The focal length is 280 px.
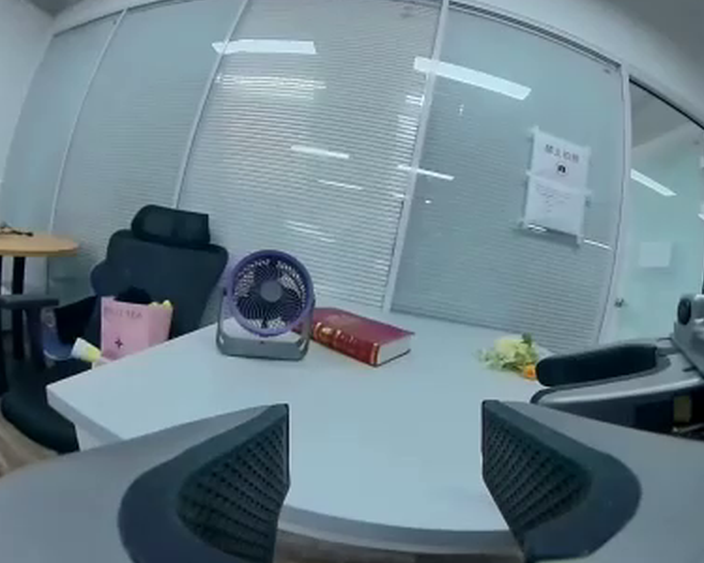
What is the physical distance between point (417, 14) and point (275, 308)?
163.1 cm

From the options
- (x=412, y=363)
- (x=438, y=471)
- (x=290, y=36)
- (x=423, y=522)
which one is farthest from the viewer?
(x=290, y=36)

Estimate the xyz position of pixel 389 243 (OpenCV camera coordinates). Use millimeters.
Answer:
(160, -166, 1203)

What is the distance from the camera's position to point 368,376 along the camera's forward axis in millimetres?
515

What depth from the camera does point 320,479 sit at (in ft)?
0.80

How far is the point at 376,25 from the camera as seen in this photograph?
1138 millimetres

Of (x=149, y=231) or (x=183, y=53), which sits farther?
(x=183, y=53)

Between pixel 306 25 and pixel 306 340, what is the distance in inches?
62.59

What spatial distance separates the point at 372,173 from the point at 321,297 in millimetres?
587

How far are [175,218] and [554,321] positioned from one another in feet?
5.99

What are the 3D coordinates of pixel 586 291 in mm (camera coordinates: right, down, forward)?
(1146, 60, 1117)

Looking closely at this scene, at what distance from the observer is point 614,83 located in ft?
3.27

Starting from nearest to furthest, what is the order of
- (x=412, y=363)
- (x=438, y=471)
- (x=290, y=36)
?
(x=438, y=471) < (x=412, y=363) < (x=290, y=36)

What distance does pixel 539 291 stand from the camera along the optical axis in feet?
3.76

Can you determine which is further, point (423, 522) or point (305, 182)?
point (305, 182)

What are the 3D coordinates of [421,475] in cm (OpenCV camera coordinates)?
(6.9, 20.8, 26.3)

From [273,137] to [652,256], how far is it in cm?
214.4

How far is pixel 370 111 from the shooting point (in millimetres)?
1173

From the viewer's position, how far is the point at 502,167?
1.13m

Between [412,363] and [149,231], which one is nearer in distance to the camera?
[412,363]

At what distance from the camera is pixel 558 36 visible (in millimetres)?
1001

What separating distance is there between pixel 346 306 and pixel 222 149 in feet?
3.17

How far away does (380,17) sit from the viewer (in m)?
1.13
